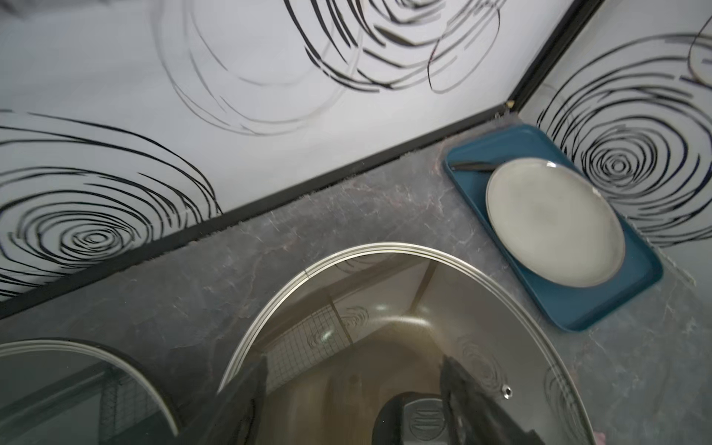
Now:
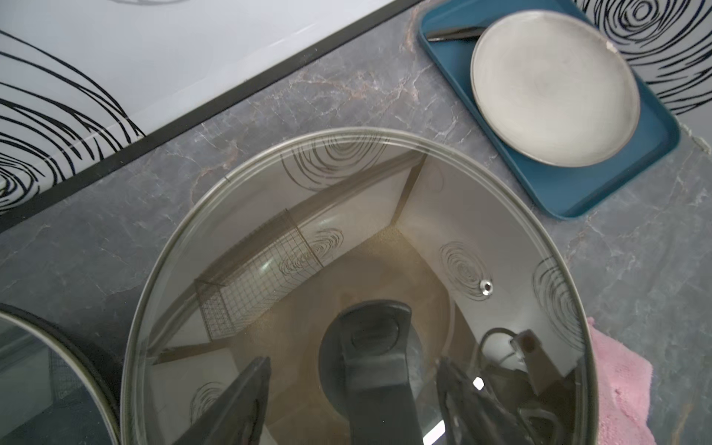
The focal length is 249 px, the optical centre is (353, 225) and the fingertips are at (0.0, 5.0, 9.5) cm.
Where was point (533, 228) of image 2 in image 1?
[539, 337]
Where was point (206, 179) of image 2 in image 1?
[268, 257]
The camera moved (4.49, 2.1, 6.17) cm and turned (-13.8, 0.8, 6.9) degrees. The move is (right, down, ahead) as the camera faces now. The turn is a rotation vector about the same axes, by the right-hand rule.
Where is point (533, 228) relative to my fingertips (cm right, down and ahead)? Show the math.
Same point in image 1: (539, 337)
Lens distortion: small, but non-square pixels can throw off triangulation
Estimated depth: about 18.7 cm
Right of the camera = (x - centre x) * depth / focal length = (533 - 353) * 18.7 / 249 = 13.5 cm
Down from the camera = (y - centre y) * depth / focal length = (228 - 225) * 18.7 / 249 = 0.2 cm
From the fingertips = (right, down, depth) - fingertips = (13.5, 0.2, 18.7) - (0.0, 5.0, 9.5) = (13.5, -4.8, 9.2) cm
Would closing now pinch that exact spot? no
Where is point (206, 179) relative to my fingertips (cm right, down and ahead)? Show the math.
Same point in image 1: (268, 257)
Lens distortion: small
Without the rotation = (268, 257) rotated by (13.8, -0.8, -6.9) degrees = (266, 207)
Shift in x = 266 - 206 = 60 px
Pixels from centre = 266 - 353 = -87 px
Depth = (focal length * move right - pixels from centre * move ahead) / shift = (249 * 4.49 - (-87) * 6.17) / 60 = (1118.01 - (-536.79)) / 60 = 1654.8 / 60 = 27.6 cm
Right of the camera: about -16.3 cm
Down from the camera: about -4.8 cm
From the fingertips = (right, down, depth) - fingertips = (-16.3, -4.8, 27.6) - (0.0, 5.0, 9.5) = (-16.3, -9.8, 18.1) cm
Would closing now pinch that exact spot? no
